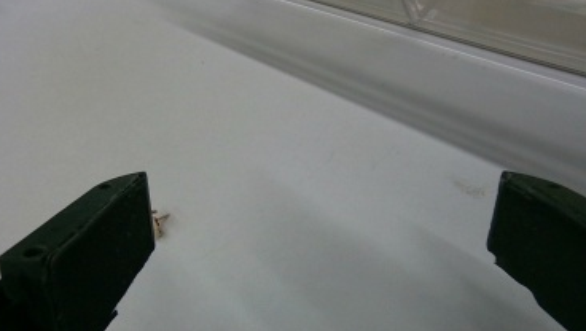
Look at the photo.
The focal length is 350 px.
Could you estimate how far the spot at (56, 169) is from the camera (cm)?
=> It's 18.1 centimetres away.
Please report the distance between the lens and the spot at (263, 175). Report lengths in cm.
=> 15.3 centimetres.
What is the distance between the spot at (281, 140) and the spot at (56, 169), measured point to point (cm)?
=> It comes to 12.3 centimetres.
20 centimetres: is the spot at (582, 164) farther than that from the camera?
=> No.
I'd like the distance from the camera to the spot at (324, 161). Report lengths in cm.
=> 15.1 centimetres from the camera.
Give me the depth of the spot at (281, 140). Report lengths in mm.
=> Roughly 162 millimetres from the viewpoint.
